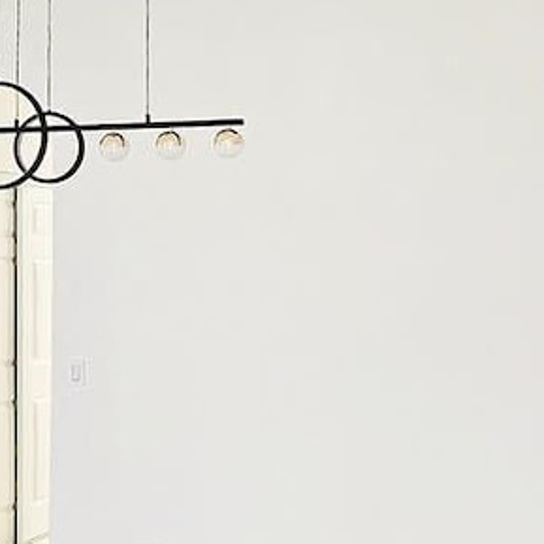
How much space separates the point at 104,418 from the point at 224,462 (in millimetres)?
548

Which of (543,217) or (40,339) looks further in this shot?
(40,339)

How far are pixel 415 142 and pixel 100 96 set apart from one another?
4.30 ft

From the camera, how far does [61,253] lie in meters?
4.89

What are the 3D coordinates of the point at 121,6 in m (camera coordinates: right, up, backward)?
(-0.57, 1.02, -4.80)

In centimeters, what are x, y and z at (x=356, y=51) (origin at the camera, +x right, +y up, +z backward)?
(31, 80, -441)

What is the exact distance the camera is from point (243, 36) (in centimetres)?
460

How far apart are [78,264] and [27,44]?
90 cm

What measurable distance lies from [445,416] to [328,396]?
1.49ft

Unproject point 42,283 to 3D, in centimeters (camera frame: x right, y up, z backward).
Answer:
(-126, -7, -682)

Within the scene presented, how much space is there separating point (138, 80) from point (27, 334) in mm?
2265

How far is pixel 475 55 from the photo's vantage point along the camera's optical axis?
422cm

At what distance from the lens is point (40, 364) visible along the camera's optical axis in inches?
265

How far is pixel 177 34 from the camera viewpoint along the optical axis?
471 centimetres

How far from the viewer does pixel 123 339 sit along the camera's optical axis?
4.77 m

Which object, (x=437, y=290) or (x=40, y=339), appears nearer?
(x=437, y=290)

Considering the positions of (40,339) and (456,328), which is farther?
(40,339)

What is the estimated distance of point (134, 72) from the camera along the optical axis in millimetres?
4785

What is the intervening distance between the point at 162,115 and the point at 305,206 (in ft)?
2.32

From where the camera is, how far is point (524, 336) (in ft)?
13.4

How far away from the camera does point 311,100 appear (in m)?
4.47
